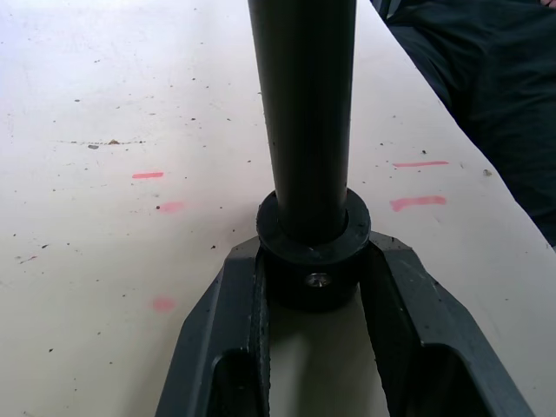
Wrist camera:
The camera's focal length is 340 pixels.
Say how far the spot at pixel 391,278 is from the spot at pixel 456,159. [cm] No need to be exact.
9 cm
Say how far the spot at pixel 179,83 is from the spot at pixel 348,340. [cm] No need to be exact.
15 cm
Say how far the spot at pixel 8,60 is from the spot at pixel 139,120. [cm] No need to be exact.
10 cm
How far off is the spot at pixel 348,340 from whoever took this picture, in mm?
88 mm
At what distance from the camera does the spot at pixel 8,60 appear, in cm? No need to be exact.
19 cm
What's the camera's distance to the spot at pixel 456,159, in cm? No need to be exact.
14 cm
